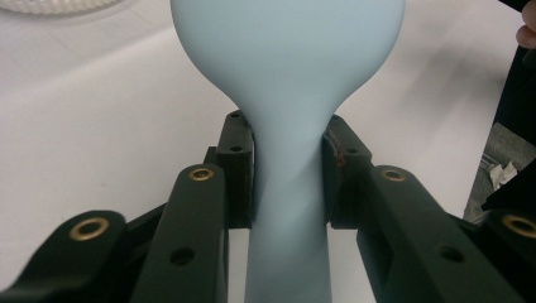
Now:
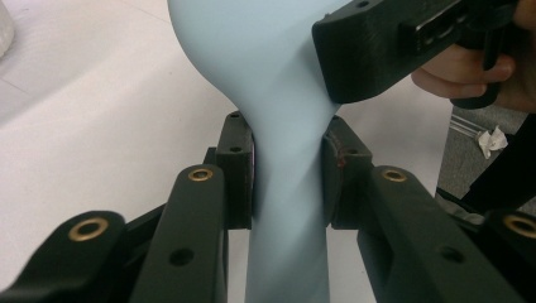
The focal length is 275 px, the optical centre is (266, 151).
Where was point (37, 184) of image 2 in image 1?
[161, 91]
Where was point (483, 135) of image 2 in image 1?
[495, 168]
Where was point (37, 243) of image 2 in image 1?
[163, 132]
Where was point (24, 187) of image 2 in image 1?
[151, 91]
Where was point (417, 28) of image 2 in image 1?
moved
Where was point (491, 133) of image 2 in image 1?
[503, 167]
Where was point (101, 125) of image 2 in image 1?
hidden
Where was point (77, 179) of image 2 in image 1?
[192, 94]
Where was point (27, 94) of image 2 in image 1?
[149, 23]
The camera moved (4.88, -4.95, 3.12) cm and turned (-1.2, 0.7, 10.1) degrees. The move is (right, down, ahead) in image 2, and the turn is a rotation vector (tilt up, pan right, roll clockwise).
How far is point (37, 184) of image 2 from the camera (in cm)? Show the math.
Same point in image 1: (161, 91)
Lens distortion: small
Without the rotation = (161, 91) rotated by (1.2, -0.7, -10.1) degrees = (147, 105)
Shift in x = 147 - 37 = 110 px
Pixels from centre = 147 - 266 = -119 px
Depth = (focal length · move right - pixels from centre · move ahead) / shift = (275 · 4.88 - (-119) · 3.12) / 110 = (1342 - (-371.28)) / 110 = 1713.28 / 110 = 15.6 cm
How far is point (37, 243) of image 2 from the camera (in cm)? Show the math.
Same point in image 1: (163, 132)
Lens distortion: small
Without the rotation = (163, 132) rotated by (1.2, -0.7, -10.1) degrees = (157, 145)
Shift in x = 157 - 37 = 120 px
Pixels from centre = 157 - 266 = -109 px
Depth = (focal length · move right - pixels from centre · move ahead) / shift = (275 · 4.88 - (-109) · 3.12) / 120 = (1342 - (-340.08)) / 120 = 1682.08 / 120 = 14.0 cm
